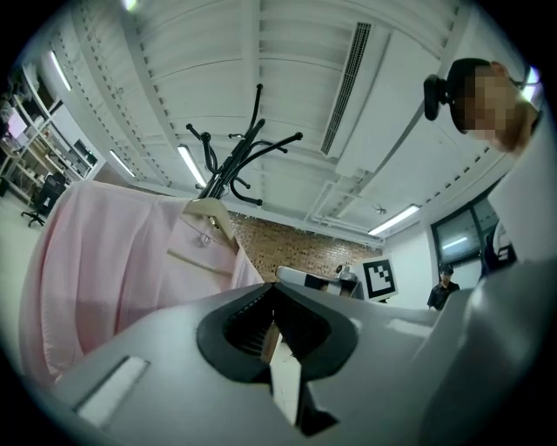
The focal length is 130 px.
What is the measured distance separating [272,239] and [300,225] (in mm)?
732

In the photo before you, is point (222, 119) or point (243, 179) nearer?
point (222, 119)

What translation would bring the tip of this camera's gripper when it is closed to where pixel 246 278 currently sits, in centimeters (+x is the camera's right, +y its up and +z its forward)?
(-8.1, -8.6, 19.3)

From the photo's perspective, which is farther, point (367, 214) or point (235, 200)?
point (235, 200)

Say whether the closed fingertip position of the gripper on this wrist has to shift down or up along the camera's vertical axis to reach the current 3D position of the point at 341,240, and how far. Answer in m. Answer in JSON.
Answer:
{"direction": "down", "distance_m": 0.441}

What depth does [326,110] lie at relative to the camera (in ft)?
3.852

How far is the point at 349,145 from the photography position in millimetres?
1206

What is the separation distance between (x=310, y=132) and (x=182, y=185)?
3.748 m

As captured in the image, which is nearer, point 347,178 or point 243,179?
point 347,178

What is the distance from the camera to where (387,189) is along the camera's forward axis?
1830 mm

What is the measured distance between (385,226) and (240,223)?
311.1cm

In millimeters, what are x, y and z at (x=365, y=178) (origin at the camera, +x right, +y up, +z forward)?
(1409, 683, 1795)

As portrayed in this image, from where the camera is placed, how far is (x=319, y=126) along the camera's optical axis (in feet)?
4.536

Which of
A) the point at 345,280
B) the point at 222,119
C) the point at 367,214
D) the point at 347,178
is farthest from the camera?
the point at 367,214

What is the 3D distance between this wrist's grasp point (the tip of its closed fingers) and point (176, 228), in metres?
0.207

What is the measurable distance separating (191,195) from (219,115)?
2.463 meters

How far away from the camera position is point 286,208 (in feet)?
10.795

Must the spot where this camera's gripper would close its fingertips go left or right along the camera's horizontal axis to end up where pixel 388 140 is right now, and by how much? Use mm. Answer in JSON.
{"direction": "right", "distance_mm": 1155}

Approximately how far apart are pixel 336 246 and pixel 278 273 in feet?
10.630

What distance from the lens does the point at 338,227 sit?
3.087 meters

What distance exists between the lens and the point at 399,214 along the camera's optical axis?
5.649 feet

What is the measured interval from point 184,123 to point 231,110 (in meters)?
0.970

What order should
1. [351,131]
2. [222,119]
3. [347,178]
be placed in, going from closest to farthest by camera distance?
[351,131]
[222,119]
[347,178]

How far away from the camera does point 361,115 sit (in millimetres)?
905

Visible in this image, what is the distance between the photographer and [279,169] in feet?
7.262

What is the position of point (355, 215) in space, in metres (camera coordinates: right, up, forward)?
(1.795, 0.131, 2.739)

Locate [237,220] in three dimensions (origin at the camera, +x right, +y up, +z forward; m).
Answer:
(-0.959, 0.012, 3.128)
